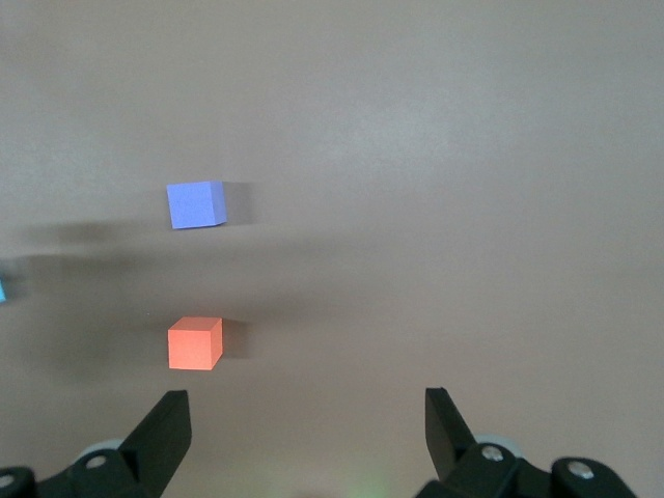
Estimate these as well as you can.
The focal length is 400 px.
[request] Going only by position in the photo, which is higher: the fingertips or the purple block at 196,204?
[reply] the purple block at 196,204
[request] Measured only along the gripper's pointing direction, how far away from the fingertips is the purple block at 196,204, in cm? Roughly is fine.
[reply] 38cm
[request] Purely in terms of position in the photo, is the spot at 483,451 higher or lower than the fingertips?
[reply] lower
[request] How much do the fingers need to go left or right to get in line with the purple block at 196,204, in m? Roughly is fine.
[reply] left 0.17m
